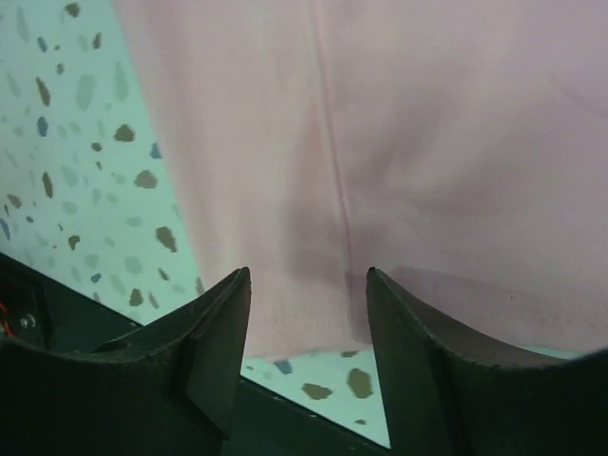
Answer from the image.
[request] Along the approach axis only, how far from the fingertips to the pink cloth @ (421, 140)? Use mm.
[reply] 42 mm.
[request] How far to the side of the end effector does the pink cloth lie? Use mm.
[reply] Right: 45 mm.
